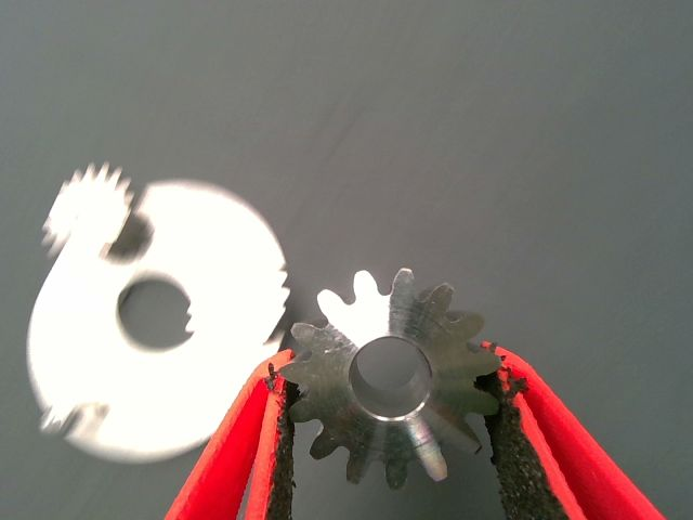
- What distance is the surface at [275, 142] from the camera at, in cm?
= 24.9
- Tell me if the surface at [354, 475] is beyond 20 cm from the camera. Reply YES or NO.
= NO
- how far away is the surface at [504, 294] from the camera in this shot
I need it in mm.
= 222
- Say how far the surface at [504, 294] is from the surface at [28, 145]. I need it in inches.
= 11.6
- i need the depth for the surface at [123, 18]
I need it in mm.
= 271
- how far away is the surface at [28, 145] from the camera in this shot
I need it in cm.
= 25.3
